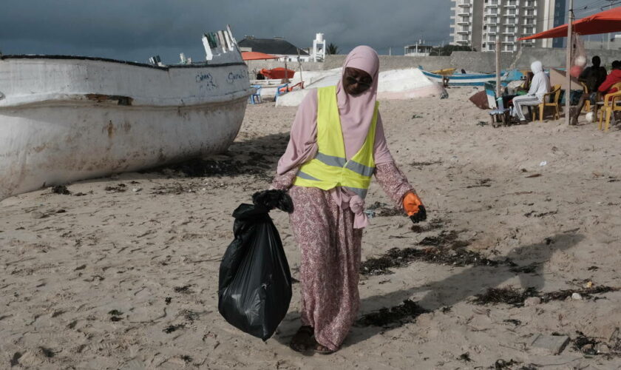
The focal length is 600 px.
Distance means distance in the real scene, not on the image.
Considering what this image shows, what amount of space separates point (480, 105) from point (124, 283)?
1113 cm

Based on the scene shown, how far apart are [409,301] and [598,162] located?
526 cm

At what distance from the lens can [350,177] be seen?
3080 mm

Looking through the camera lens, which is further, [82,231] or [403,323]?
[82,231]

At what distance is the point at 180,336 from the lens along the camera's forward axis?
137 inches

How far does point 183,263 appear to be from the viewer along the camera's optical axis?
4.91 metres

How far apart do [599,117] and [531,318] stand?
7425 mm

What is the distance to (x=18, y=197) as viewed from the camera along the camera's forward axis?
7.27m

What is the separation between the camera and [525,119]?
11.5 metres

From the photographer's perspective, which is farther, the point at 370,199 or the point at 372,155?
the point at 370,199

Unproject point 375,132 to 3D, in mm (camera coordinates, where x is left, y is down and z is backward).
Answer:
(-347, -276, -3184)

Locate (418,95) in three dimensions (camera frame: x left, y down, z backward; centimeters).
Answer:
(-339, -279, -1883)

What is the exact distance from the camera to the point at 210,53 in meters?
11.2

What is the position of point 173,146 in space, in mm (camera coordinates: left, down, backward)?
(2100, -594, -9203)

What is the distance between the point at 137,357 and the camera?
322 centimetres

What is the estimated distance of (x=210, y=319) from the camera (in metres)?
3.74

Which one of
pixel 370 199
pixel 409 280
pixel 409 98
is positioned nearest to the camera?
pixel 409 280

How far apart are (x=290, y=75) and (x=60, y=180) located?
28.6 metres

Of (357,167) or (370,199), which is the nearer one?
(357,167)

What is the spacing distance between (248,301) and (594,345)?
5.87 feet

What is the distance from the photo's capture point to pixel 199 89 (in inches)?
380

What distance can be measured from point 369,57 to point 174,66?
6.46 meters

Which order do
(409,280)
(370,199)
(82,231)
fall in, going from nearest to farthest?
(409,280) < (82,231) < (370,199)
